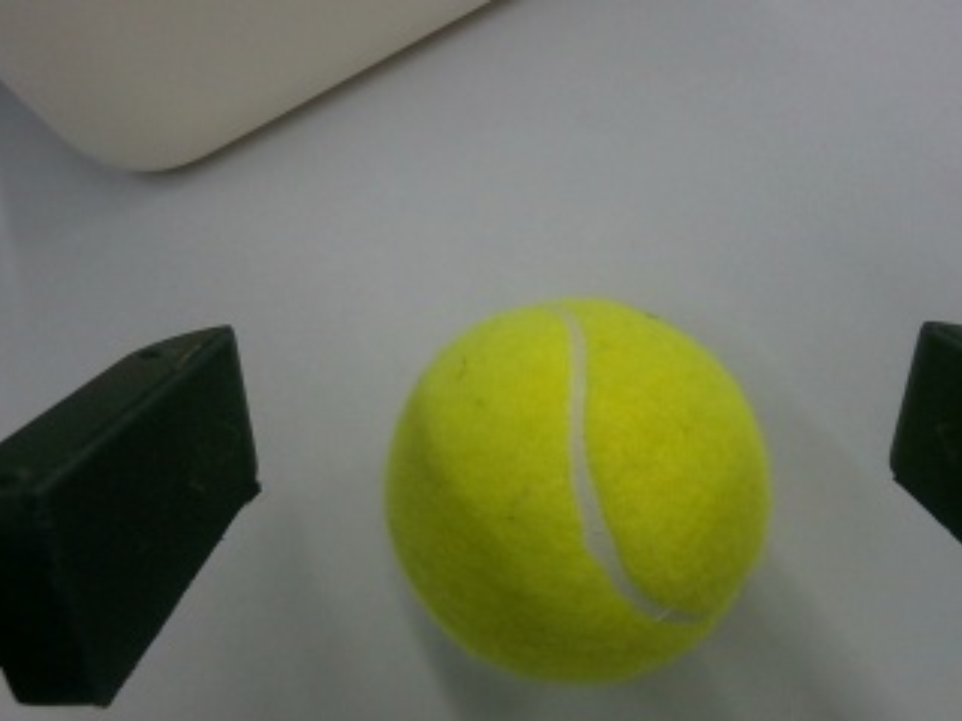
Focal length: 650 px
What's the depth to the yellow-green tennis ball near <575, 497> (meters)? 0.088
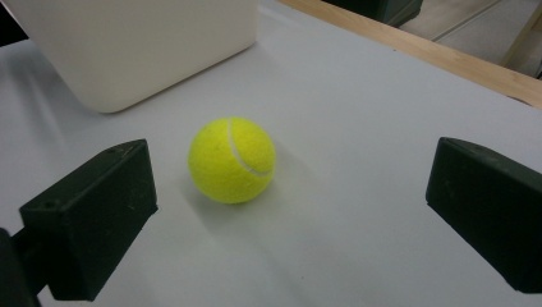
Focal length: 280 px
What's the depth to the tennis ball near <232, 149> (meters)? 0.186
